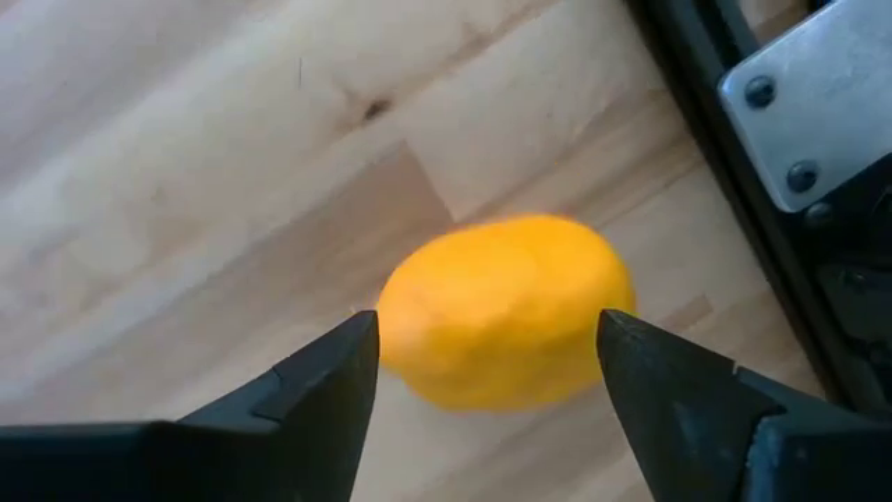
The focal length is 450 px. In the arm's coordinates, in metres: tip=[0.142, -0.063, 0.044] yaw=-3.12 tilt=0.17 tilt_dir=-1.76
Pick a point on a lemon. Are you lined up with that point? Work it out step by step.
Lemon: pixel (505, 310)
Spot straight below the gripper: (488, 302)
Gap right in the image ≈ 0.005 m
Gap up in the image ≈ -0.002 m
Image right, in the arm's axes = (cos(yaw), sin(yaw)) = (cos(-3.12), sin(-3.12)) = (-1.000, -0.022)
Image up, in the arm's axes = (-sin(yaw), cos(yaw)) = (0.022, -1.000)
Move = gap right × image right + gap up × image up = 0.005 × (-1.000, -0.022) + (-0.002) × (0.022, -1.000) = (-0.005, 0.002) m
New position = tip + move = (0.142, -0.063) + (-0.005, 0.002) = (0.137, -0.061) m
Length of the move = √((-0.005)² + 0.002²) = 0.005 m
Lined up (within 0.02 m)? 0.005 < 0.02, so yes
